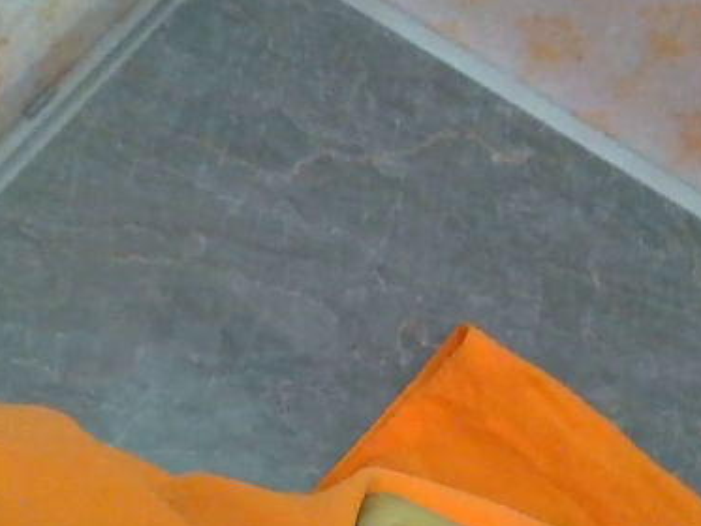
> Between pixel (623, 310) and pixel (77, 293), which is at greater depth?
pixel (623, 310)
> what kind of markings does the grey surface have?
it has a stone-like look with thin, pale brownish veins running across it.
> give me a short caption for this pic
orange fabric on a grey stone-look surface
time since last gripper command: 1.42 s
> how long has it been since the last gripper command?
it's been 1.42 s since the last gripper command.
> Please tell me the depth of pixel (576, 252) as seen from the camera. [millimeters] No need to be exact.
546
> depth from camera for the point at pixel (312, 230)
[millimeters] No need to be exact.
506
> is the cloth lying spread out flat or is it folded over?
folded over
> How far into the scene is the point at pixel (12, 511), counting from the camera (millimeters)? No need to be exact.
72
